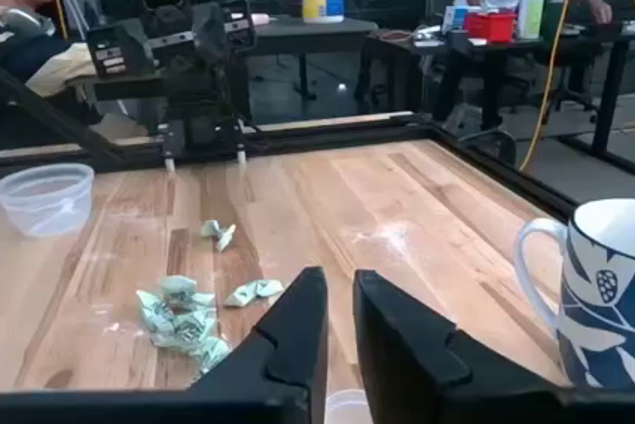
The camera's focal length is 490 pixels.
In this image, is the blue-and-white patterned mug less than 0.4 metres from the tips of the fingers? Answer yes or no.
Yes
